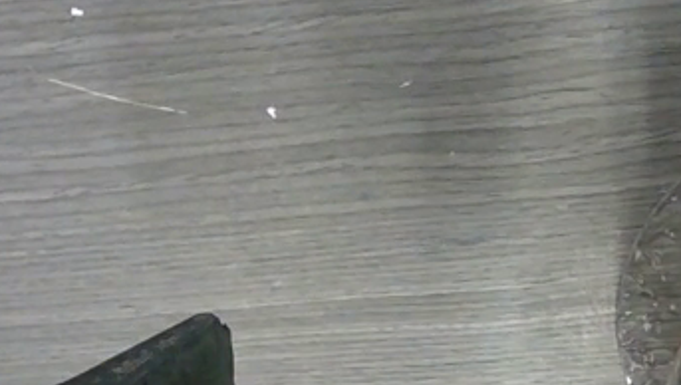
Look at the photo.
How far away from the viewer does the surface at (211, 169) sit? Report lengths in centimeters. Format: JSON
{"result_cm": 24.5}
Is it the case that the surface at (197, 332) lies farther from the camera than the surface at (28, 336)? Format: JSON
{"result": false}
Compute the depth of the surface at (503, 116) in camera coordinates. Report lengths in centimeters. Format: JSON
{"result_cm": 22.7}
